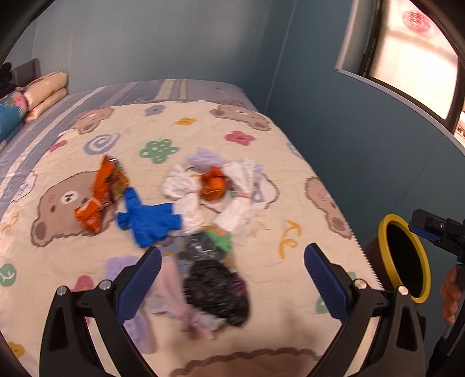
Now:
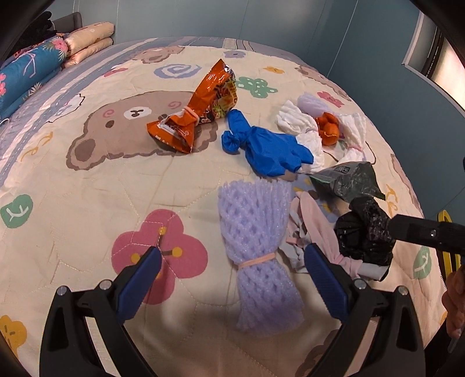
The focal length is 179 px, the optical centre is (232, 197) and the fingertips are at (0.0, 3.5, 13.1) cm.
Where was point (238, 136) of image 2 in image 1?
[125, 216]
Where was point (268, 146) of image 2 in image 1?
[138, 225]
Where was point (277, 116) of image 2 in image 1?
[164, 184]
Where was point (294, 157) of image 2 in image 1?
[162, 227]
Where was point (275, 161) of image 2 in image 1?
[144, 236]
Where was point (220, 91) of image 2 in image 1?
[112, 179]
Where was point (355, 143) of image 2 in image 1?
[240, 191]
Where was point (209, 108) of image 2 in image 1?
[108, 194]
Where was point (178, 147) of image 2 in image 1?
[91, 230]
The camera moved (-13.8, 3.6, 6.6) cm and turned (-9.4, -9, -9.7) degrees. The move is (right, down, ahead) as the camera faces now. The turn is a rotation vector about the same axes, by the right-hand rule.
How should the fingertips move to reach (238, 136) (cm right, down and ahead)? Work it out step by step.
In image 1: (125, 216)
Lens distortion: too large to triangulate
Estimated depth ~ 21.0 cm
Right of the camera ~ 0.8 cm
Down from the camera ~ -7.4 cm
Offset = (right, down, depth) - fingertips = (0.8, -7.4, 21.0) - (0.0, 3.5, 13.1) = (0.8, -10.9, 7.9) cm
Would the fingertips close on that exact spot? no
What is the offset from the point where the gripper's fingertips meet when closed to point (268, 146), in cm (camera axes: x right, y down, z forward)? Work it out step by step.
In image 1: (138, 225)
Lens distortion: too large to triangulate
Estimated depth ~ 19.0 cm
Right of the camera ~ 4.0 cm
Down from the camera ~ -5.6 cm
Offset = (right, down, depth) - fingertips = (4.0, -5.6, 19.0) - (0.0, 3.5, 13.1) = (4.0, -9.1, 5.9) cm
Would the fingertips close on that exact spot? no
